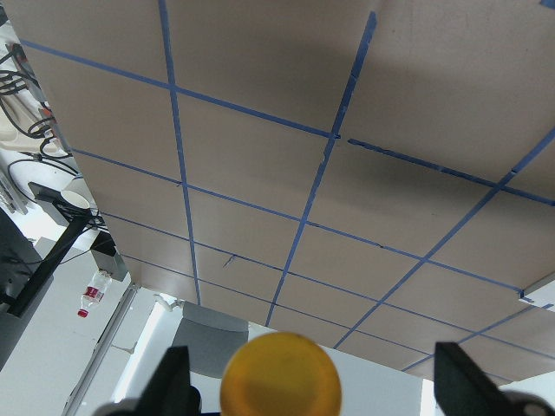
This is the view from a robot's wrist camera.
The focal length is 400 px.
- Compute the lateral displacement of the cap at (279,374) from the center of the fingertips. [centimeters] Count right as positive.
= -1.2
